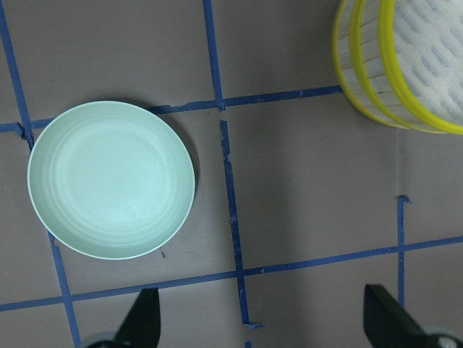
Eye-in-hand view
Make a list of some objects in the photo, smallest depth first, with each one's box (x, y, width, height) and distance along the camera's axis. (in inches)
yellow white basket: [333, 0, 130, 134]; 14.1 in
light green plate: [27, 102, 168, 158]; 17.2 in

